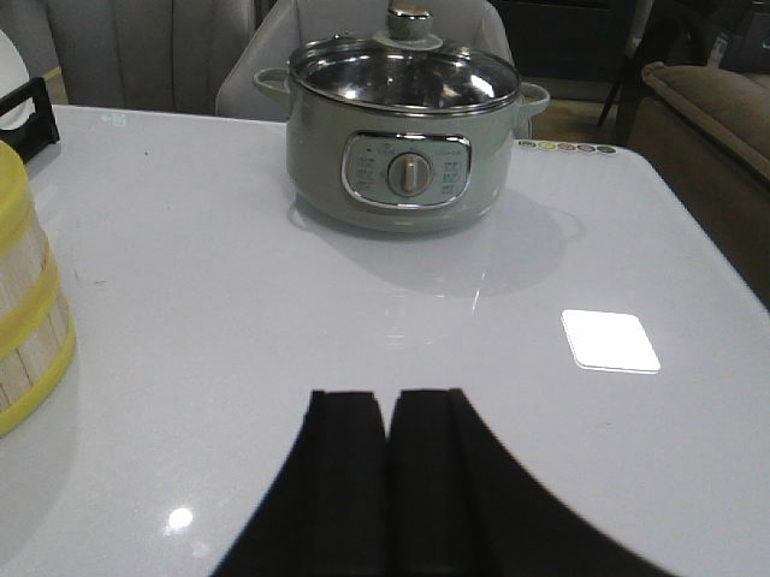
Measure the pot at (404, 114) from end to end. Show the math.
Physical size ≈ 25.4 cm
Endpoints: (290, 58), (501, 191)
Size in pixels = √((501 − 290)² + (191 − 58)²) = 249 px
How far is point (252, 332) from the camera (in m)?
0.479
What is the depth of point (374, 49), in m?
0.596
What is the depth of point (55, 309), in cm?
41.9
